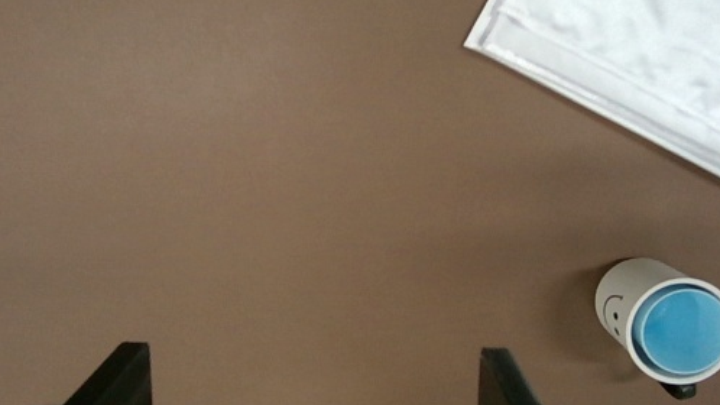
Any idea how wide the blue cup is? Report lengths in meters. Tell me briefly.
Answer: Probably around 0.08 metres.
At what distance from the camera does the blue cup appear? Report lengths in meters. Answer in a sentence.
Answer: The depth is 0.48 metres.
